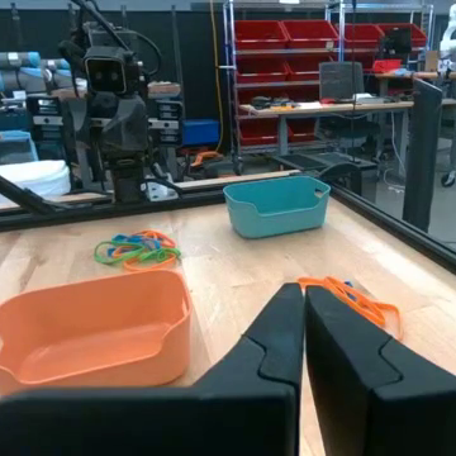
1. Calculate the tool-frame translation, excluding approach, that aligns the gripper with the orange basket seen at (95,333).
left: 16.9cm; down: 16.9cm
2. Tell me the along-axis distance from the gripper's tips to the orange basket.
22.9cm
